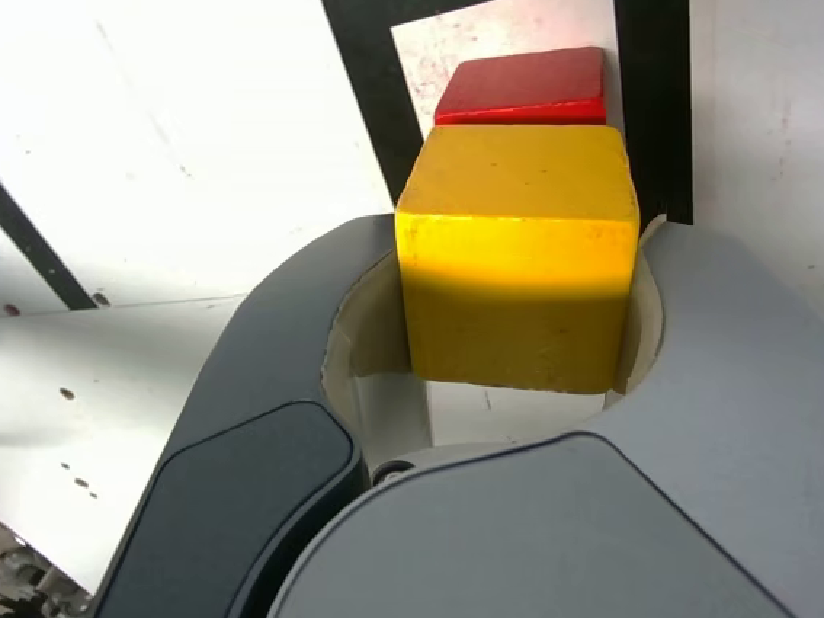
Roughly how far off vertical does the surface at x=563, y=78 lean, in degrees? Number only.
1
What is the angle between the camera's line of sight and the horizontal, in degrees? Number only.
46
